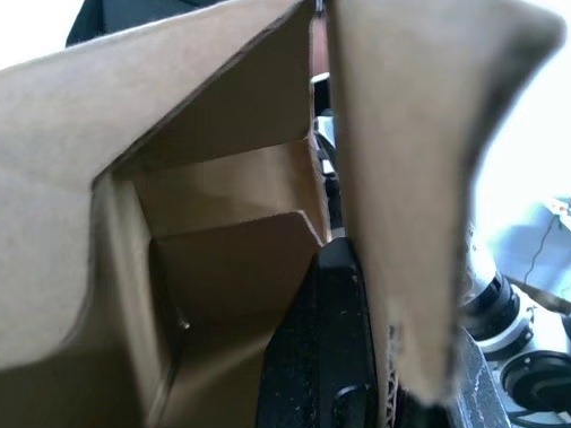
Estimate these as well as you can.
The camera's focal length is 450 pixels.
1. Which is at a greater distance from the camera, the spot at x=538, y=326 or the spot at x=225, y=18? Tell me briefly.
I think the spot at x=538, y=326.
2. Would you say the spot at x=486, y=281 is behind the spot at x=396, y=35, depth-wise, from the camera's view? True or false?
True.
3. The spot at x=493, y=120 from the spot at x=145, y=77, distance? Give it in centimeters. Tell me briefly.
I'd say 4.2cm.
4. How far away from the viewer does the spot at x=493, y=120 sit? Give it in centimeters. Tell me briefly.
Somewhere near 4.7cm.
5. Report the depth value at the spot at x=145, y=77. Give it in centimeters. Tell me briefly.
Close to 5.7cm.
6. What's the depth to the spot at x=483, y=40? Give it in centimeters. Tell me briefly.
The depth is 4.9cm.
